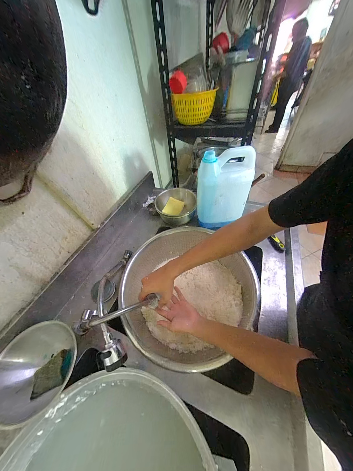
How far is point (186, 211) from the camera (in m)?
0.720
